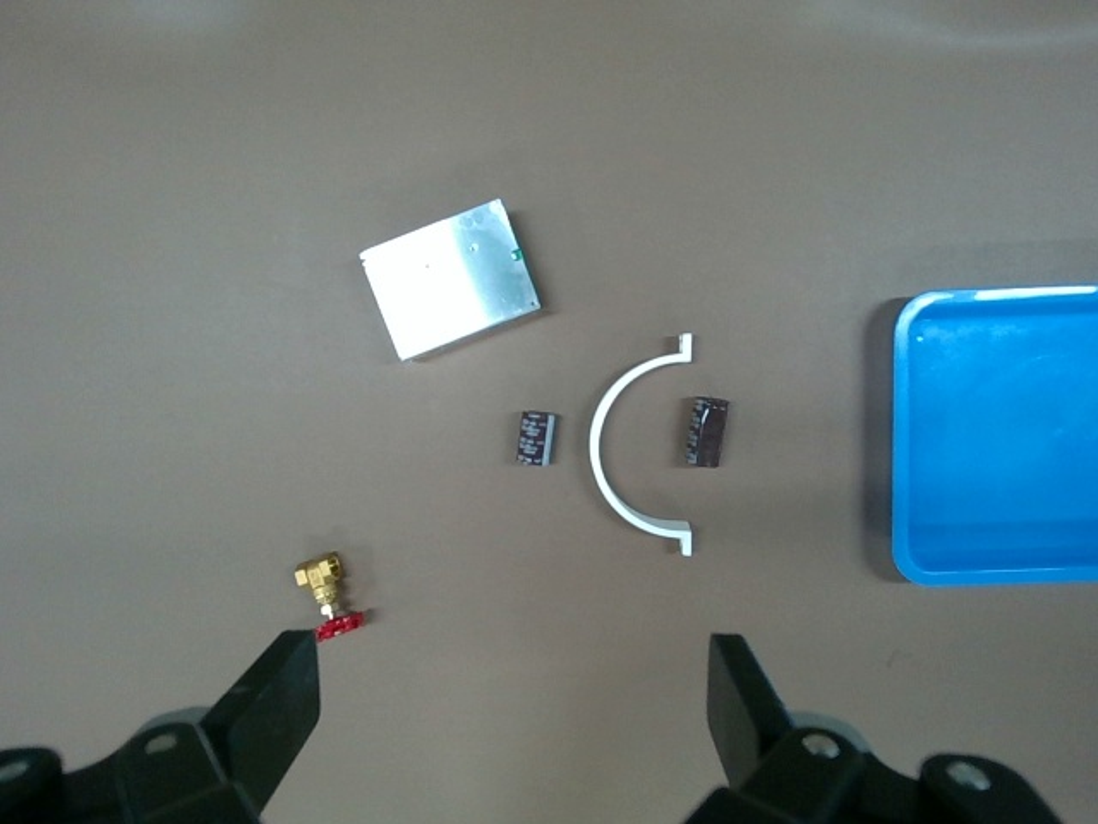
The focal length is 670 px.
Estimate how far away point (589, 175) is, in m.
0.60
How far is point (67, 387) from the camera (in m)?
0.62
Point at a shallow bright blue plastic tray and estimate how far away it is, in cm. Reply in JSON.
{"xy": [997, 364], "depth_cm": 60.5}
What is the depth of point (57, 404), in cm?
62.4
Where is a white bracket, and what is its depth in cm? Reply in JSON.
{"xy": [649, 524], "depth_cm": 60.4}
